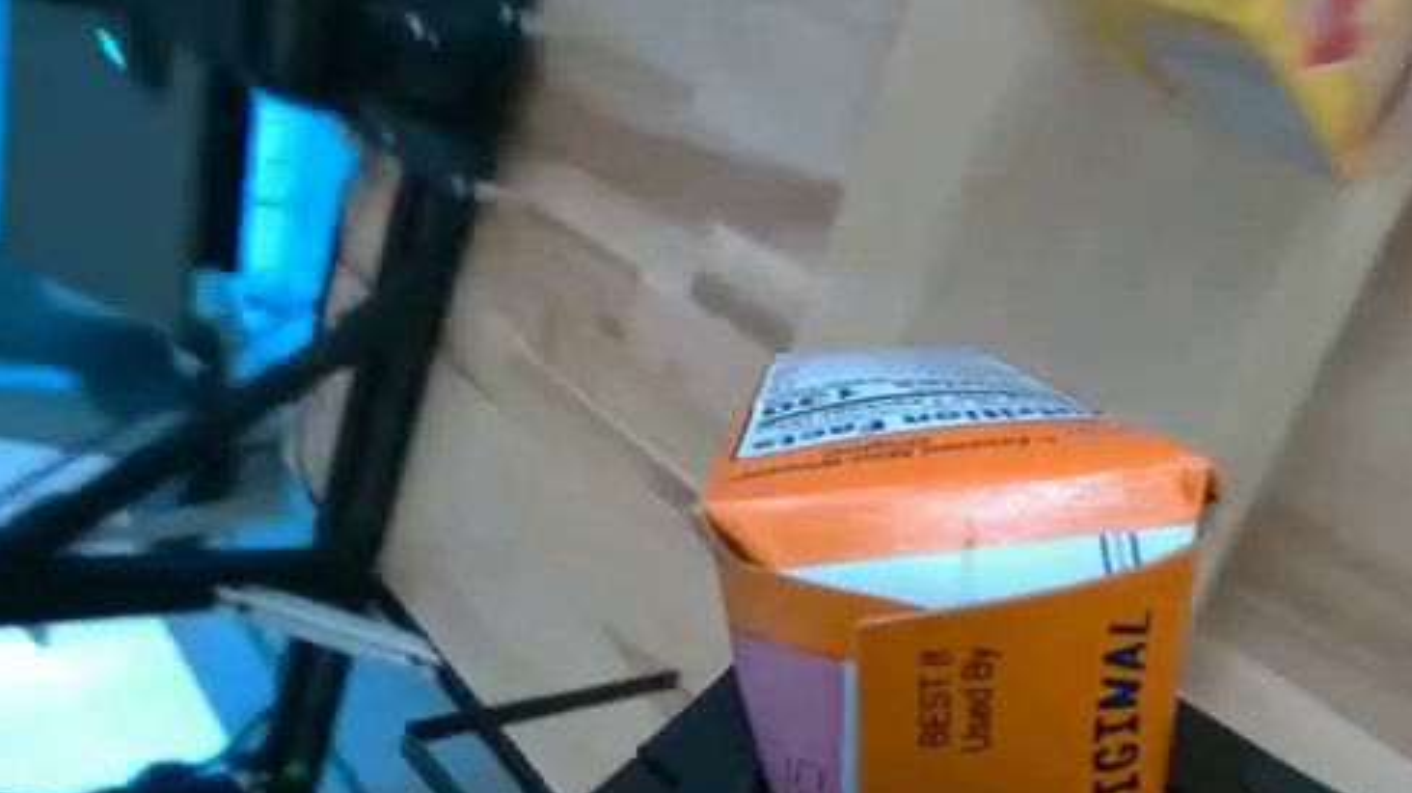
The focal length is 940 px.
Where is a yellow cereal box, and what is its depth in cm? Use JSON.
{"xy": [953, 525], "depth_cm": 6.8}
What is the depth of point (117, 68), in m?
0.876
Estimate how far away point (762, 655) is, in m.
0.072
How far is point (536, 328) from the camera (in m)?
0.600
